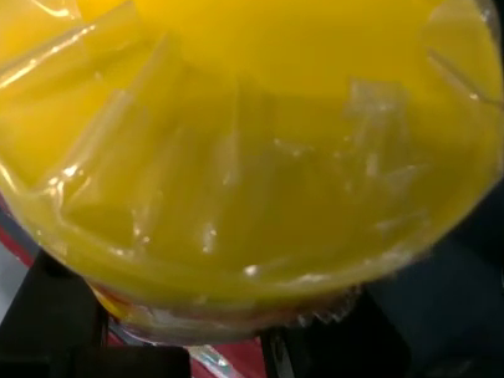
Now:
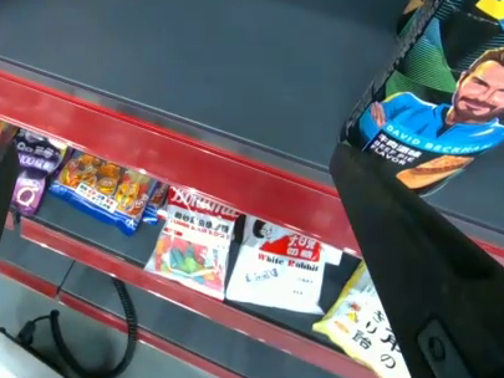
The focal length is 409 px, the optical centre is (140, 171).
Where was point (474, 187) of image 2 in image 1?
out of view
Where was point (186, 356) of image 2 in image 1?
out of view
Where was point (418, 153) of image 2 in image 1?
out of view
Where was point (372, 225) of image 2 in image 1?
on the gripper
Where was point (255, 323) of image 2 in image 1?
out of view
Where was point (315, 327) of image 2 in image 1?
out of view
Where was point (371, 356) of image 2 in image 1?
out of view
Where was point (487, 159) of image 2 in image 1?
out of view
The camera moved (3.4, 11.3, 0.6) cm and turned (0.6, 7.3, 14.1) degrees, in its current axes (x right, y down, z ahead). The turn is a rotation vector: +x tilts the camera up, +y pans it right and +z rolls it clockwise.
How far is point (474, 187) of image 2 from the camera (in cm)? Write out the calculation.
Same point in image 1: out of view, so can't triangulate
Estimated depth ~ 23.4 cm
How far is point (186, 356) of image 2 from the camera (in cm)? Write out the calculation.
Same point in image 1: out of view, so can't triangulate
Estimated depth ~ 96.6 cm
